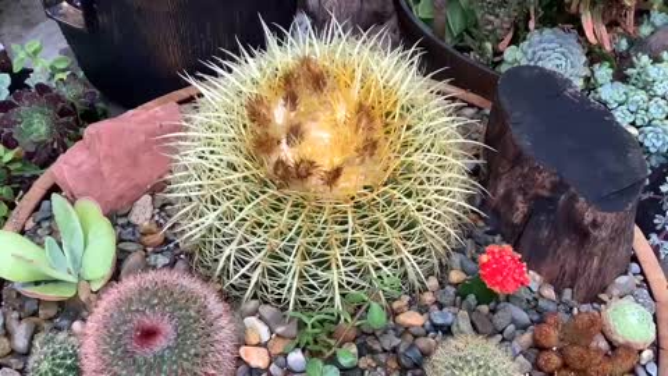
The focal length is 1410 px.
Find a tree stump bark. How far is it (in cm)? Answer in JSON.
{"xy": [562, 181], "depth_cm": 129.1}
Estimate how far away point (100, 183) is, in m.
1.385
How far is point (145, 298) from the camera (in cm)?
118.8
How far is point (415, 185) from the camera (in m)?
1.256
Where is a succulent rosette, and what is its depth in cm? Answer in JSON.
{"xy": [550, 55], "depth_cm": 161.8}
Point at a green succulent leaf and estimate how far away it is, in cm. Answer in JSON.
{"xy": [95, 241], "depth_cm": 131.9}
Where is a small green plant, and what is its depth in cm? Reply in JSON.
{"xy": [336, 318], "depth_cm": 128.2}
